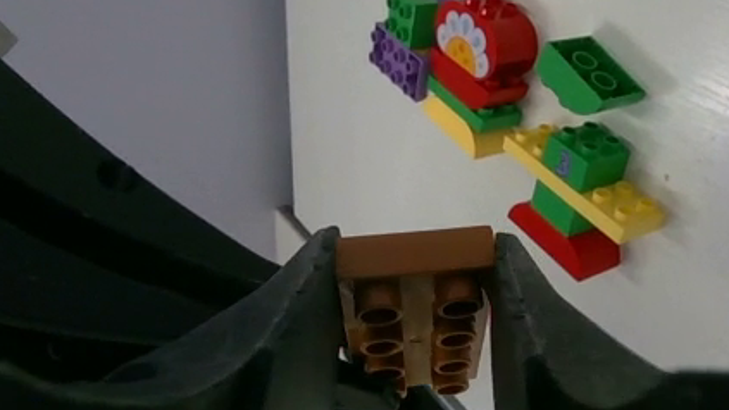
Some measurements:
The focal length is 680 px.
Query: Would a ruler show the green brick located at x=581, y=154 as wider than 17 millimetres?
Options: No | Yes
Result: Yes
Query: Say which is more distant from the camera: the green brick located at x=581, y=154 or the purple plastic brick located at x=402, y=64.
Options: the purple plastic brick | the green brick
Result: the purple plastic brick
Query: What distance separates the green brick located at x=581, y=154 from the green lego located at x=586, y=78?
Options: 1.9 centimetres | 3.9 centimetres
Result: 3.9 centimetres
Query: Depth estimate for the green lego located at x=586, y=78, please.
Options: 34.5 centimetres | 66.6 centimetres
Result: 34.5 centimetres
